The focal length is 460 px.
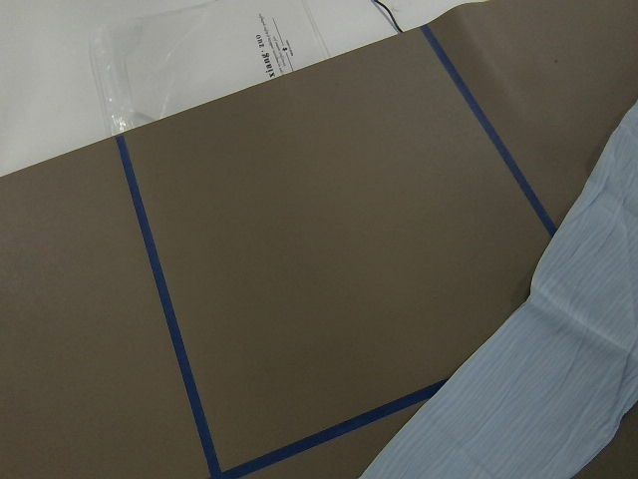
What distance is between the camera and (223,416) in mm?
436

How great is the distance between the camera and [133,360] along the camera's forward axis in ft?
1.492

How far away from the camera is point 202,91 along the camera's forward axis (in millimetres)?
565

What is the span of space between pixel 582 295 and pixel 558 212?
0.296 ft

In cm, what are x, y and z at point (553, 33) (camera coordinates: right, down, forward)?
(28.2, -25.2, 55.7)

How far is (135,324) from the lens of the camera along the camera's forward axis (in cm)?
46.6

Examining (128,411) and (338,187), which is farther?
(338,187)

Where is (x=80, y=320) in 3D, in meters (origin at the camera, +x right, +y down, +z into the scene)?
(-0.242, 0.080, 0.469)

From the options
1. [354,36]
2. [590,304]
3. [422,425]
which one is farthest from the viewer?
[354,36]

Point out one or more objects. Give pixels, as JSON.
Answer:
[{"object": "clear plastic bag", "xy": [198, 49]}]

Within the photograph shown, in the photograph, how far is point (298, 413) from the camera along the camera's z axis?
1.424 feet

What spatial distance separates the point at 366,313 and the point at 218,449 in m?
0.187

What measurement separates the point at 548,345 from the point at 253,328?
0.936 feet

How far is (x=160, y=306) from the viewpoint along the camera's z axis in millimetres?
470

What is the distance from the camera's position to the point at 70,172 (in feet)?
1.711

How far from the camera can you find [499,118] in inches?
20.62

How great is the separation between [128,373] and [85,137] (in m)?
0.289

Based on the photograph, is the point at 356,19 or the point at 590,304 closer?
the point at 590,304
